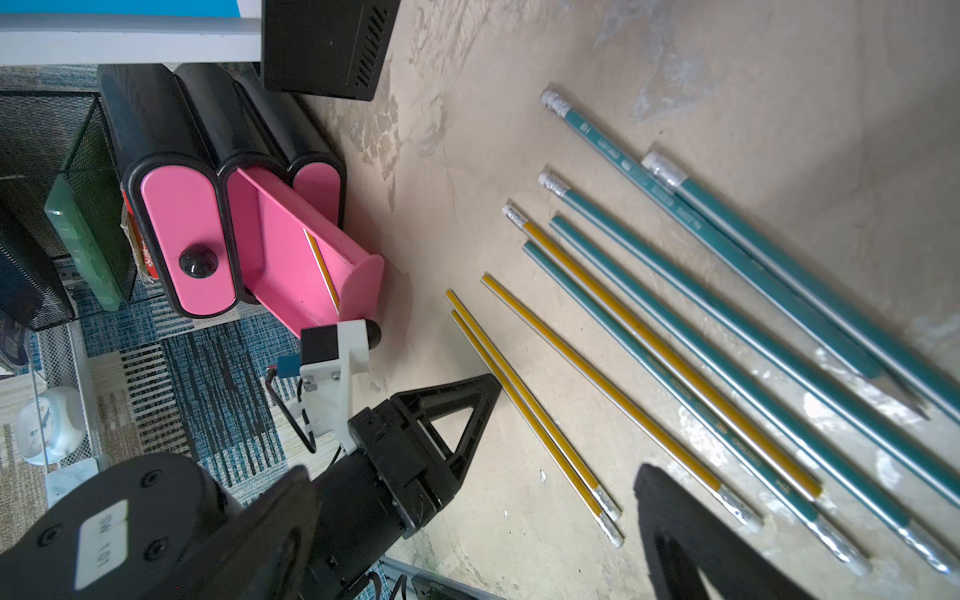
Question: State whether the yellow pencil at pixel (781, 461) appears left or right of the gripper. Tell me briefly.
Answer: My answer: right.

Question: is the round black knob at pixel (198, 261) on the gripper's right side
Write 1 for yes and 0 for no.
Answer: 0

Question: If the end effector travels 2cm straight along where it's pointed, does it stop short of the yellow pencil at pixel (781, 461)? Write 1 for yes and 0 for no.
Answer: 1

